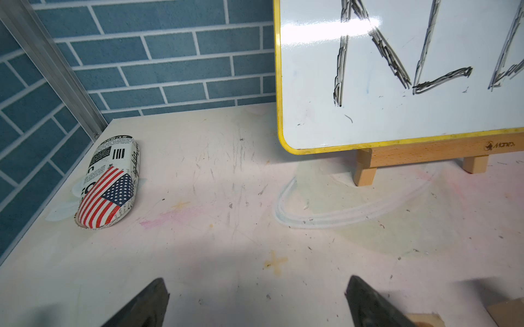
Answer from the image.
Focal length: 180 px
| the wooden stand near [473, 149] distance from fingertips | 0.271 metres. |
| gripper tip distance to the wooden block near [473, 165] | 0.322 metres. |
